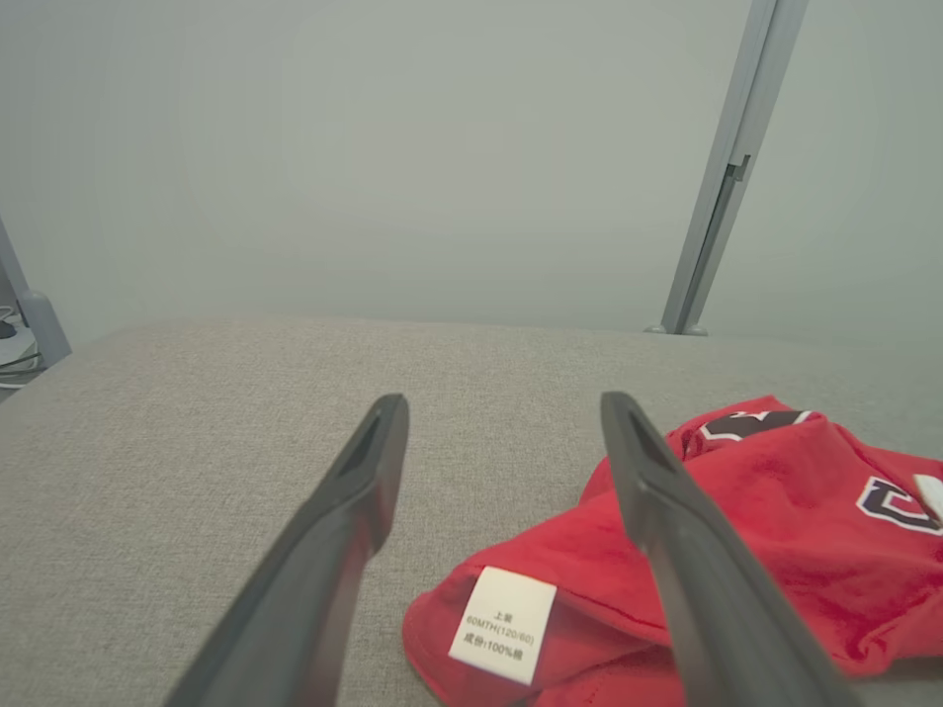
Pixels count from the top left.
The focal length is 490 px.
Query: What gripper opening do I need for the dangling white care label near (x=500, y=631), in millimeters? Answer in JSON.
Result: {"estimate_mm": 26}
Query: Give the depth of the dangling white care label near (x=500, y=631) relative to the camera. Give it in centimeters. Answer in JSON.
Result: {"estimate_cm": 15.1}
